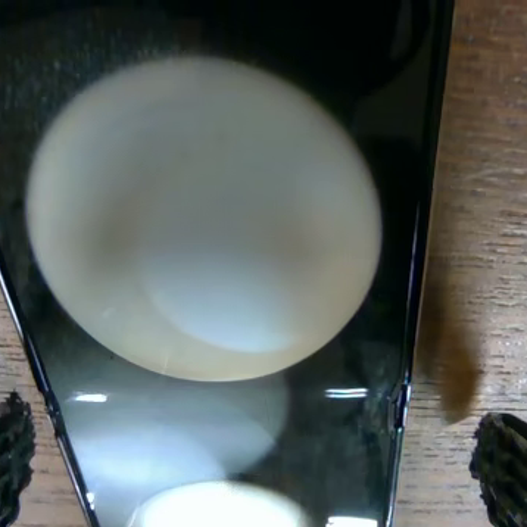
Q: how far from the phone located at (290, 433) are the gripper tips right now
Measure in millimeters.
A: 11
